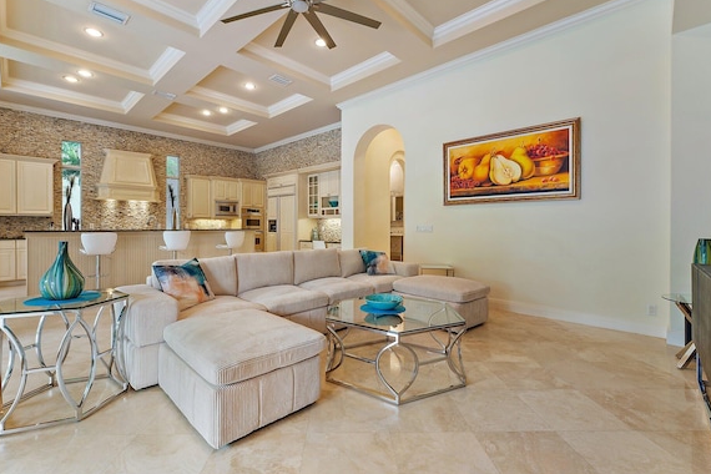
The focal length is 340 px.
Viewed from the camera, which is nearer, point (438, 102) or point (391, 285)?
point (391, 285)

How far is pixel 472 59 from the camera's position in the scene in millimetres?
4404

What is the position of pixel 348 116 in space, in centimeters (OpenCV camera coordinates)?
(-13, -214, 596)

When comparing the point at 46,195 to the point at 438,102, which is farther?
the point at 46,195

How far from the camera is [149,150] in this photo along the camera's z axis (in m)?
7.42

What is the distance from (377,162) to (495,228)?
8.97 feet

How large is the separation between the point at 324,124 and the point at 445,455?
259 inches

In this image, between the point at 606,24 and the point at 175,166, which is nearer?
the point at 606,24

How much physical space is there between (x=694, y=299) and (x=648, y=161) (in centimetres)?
174

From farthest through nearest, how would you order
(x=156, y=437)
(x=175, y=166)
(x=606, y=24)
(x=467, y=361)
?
1. (x=175, y=166)
2. (x=606, y=24)
3. (x=467, y=361)
4. (x=156, y=437)

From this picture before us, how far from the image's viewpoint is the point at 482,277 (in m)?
4.57

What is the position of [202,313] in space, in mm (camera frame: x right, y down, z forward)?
(-1134, 564, 2510)

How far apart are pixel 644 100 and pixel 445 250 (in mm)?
2639

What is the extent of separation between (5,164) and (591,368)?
868 centimetres

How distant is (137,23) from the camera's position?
347cm

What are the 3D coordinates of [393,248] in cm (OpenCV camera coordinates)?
(86, 26, 783)

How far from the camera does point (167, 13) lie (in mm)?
3470

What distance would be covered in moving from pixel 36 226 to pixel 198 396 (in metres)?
6.96

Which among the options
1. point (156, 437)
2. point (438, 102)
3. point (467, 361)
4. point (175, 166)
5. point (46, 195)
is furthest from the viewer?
point (175, 166)

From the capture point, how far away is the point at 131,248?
17.1 ft

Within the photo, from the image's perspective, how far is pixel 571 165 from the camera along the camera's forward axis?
3.75 meters

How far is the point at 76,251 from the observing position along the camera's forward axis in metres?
4.81

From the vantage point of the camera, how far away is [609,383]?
7.84 feet
